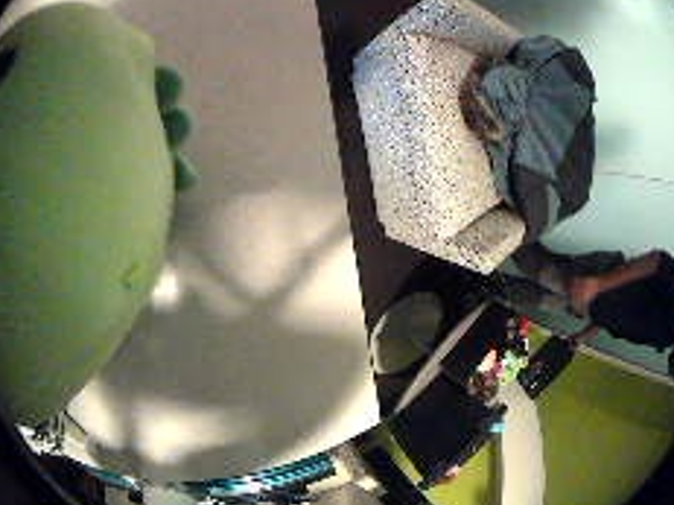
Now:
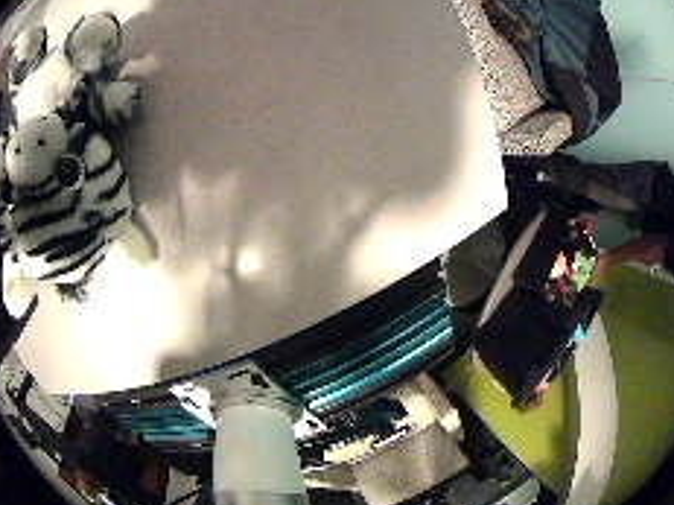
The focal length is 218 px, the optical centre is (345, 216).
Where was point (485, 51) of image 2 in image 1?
[445, 150]
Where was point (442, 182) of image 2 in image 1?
[292, 435]
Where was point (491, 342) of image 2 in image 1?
[405, 429]
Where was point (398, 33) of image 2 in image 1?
[238, 339]
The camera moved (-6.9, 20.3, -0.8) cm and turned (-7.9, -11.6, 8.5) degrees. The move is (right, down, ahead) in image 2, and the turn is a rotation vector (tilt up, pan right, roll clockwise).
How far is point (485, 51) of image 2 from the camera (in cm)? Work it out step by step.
Match in image 1: (445, 150)
Lens distortion: too large to triangulate
Depth by eye ~ 50.7 cm
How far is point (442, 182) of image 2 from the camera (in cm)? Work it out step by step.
Match in image 1: (292, 435)
Lens distortion: too large to triangulate
Depth by eye ~ 17.1 cm
